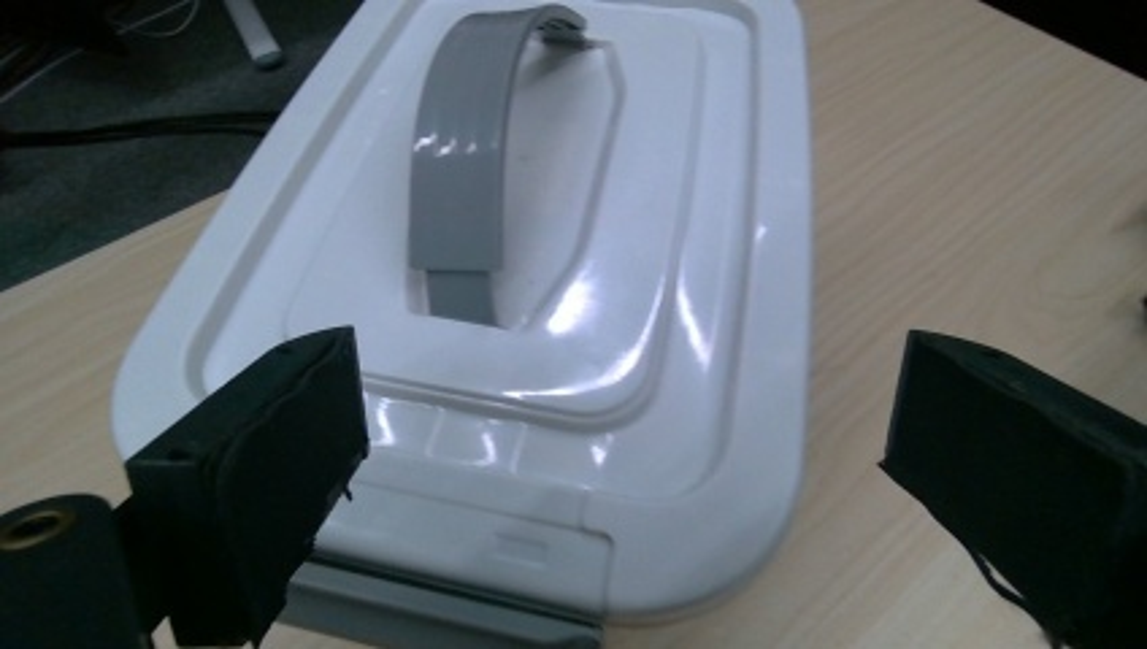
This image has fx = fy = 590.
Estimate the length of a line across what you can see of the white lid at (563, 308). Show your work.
Physical size ≈ 18.0 cm
Edges: (158, 308), (807, 308)
Apparent size = 807 - 158 = 649 px
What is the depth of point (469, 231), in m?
0.151
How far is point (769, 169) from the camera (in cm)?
18.2
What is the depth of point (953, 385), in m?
0.079
